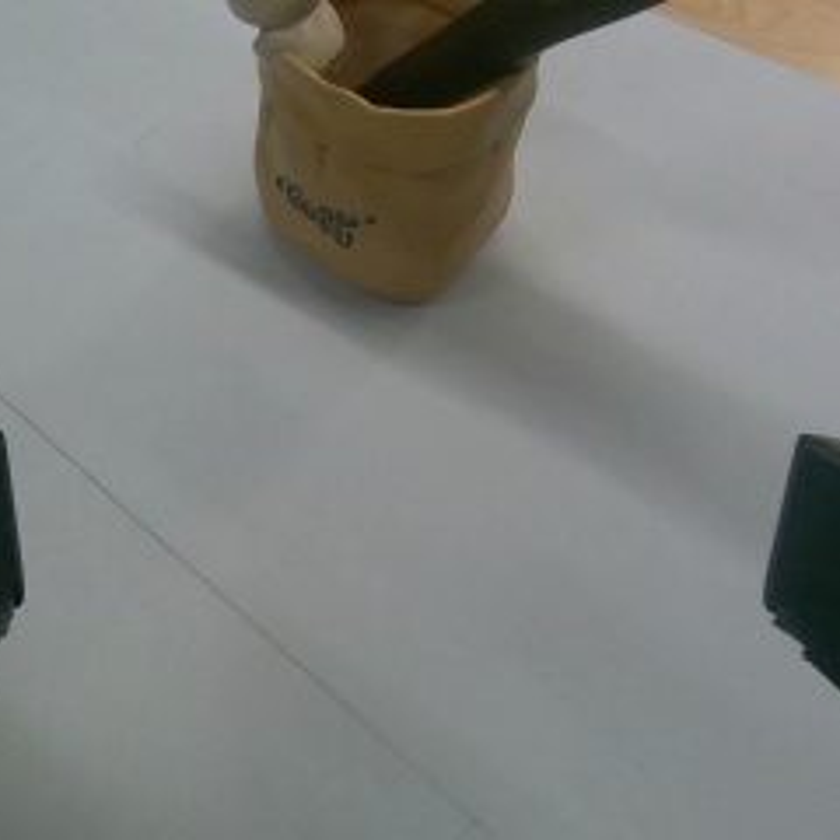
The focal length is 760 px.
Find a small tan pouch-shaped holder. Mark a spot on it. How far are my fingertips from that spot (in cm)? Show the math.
Where the fingertips would meet: at (380, 463), depth ≈ 11.2 cm
Small tan pouch-shaped holder: at (379, 180), depth ≈ 20.6 cm
Ahead = object depth - fingertip depth = 20.6 - 11.2 = 9.4 cm
Right of the fingertips ≈ 0.7 cm
Down from the fingertips ≈ -7.1 cm
Straight-line distance = √(ahead² + right² + down²) = √(9.4² + 0.7² + (-7.1)²) = 11.8 cm
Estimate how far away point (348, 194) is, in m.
0.21
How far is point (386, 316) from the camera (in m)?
0.25
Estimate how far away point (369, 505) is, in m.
0.22
